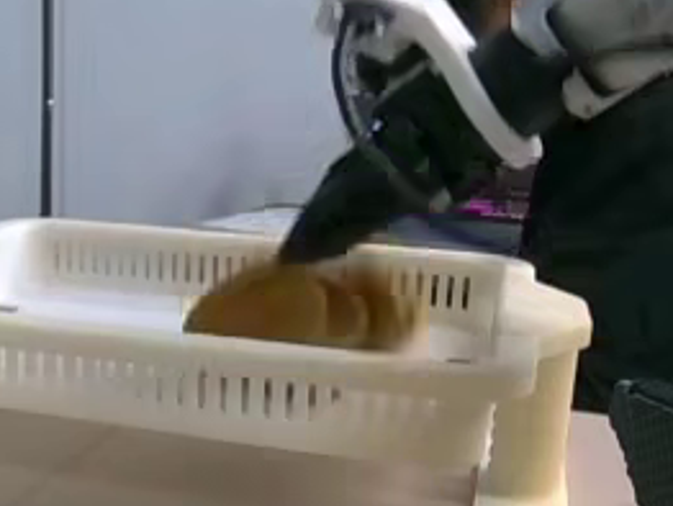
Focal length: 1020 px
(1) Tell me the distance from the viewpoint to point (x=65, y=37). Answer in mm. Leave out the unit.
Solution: 1140
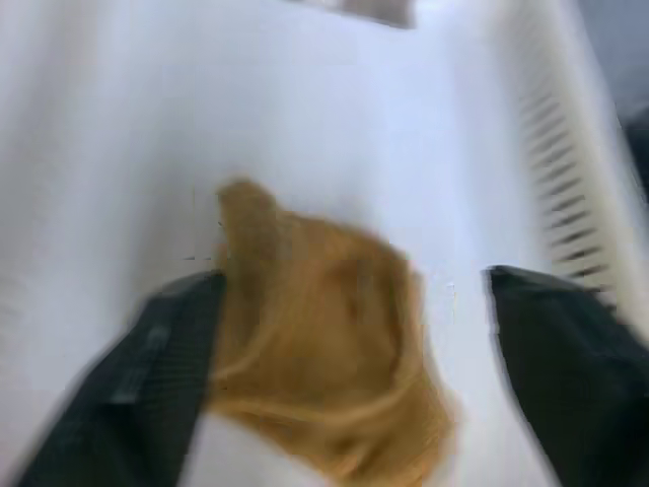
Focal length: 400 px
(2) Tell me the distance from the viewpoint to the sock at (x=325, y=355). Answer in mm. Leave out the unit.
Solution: 127
